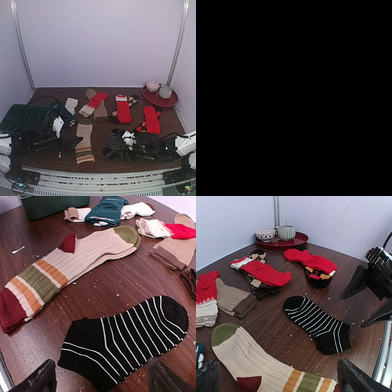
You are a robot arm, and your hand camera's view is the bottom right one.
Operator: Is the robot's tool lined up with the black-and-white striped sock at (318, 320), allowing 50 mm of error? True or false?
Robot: false
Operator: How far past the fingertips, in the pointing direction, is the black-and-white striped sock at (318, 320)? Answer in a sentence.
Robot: The forward offset of the black-and-white striped sock at (318, 320) from the gripper's fingertips along the approach axis is 7.9 in.
